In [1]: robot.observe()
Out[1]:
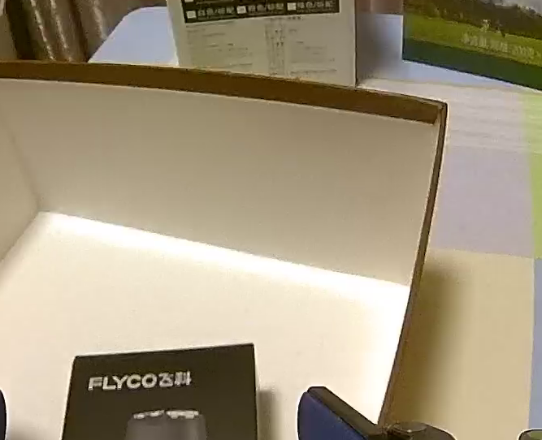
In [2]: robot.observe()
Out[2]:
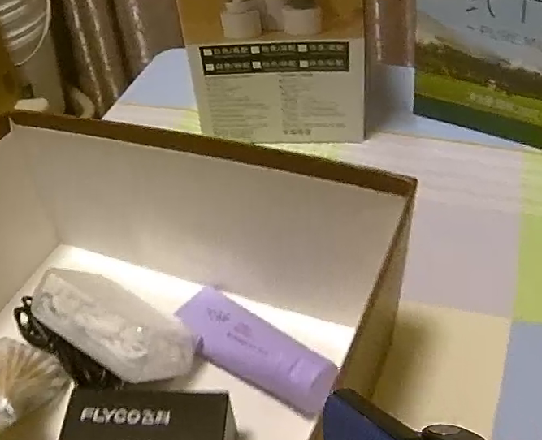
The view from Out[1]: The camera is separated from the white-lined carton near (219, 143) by 284 mm.
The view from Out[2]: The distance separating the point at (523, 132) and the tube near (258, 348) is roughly 285 mm.
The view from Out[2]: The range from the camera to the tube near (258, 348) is 308 mm.
